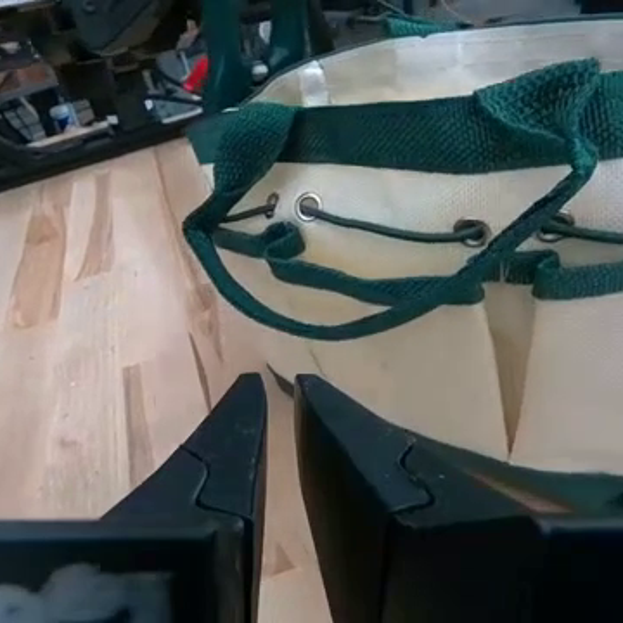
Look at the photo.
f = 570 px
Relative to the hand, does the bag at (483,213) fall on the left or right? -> right
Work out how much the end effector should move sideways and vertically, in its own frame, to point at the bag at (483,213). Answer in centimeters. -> 5.1 right, 2.8 up
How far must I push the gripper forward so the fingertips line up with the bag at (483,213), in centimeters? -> 4.3
